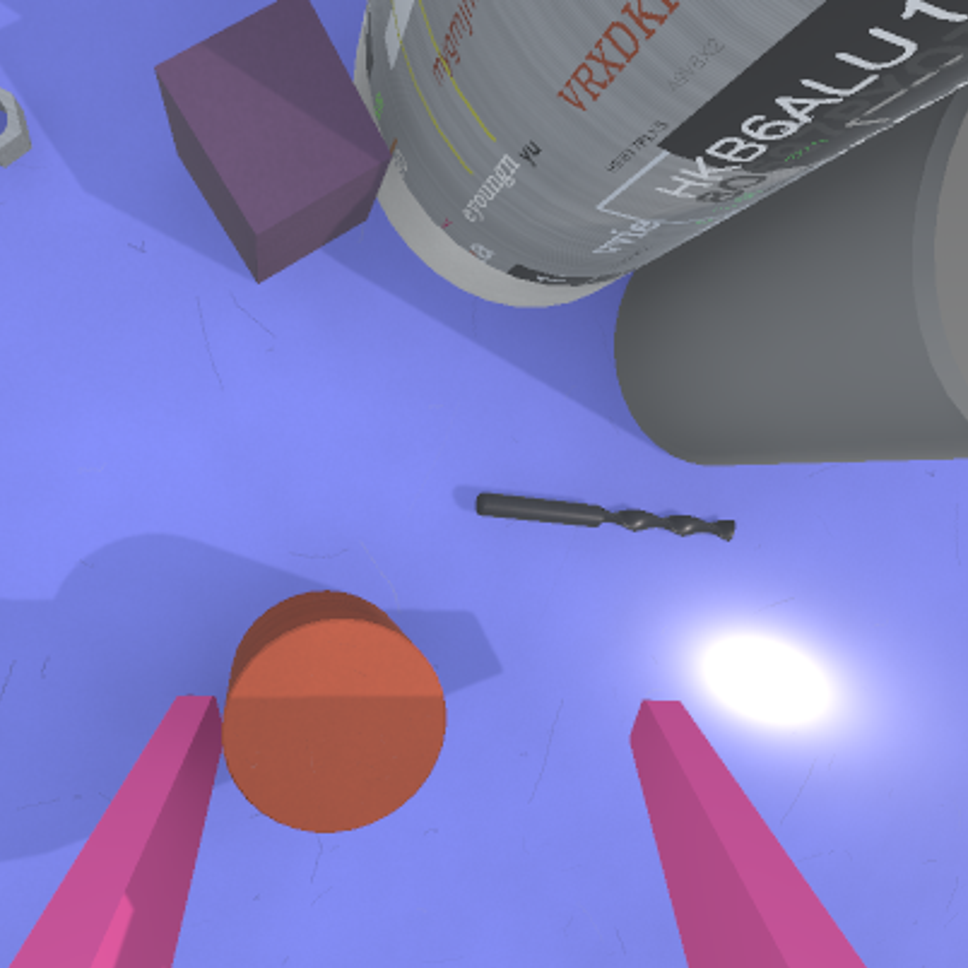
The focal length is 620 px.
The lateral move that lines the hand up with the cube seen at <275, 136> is 2.3 cm left.
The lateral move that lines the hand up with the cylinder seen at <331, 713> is 1.6 cm left.
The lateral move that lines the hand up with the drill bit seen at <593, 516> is 3.5 cm right.
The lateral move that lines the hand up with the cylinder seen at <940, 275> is 5.7 cm right.
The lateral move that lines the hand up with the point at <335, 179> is 1.4 cm left.
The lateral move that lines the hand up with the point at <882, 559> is 11.6 cm right.
